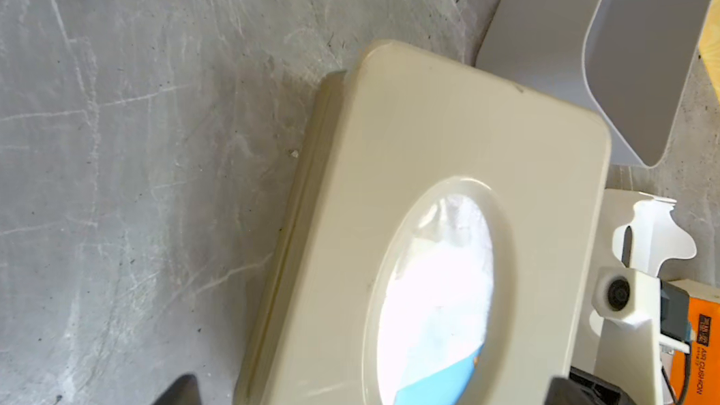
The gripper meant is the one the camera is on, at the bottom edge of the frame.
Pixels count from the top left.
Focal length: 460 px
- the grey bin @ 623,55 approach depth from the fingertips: 0.311 meters.
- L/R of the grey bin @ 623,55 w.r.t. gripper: Right.
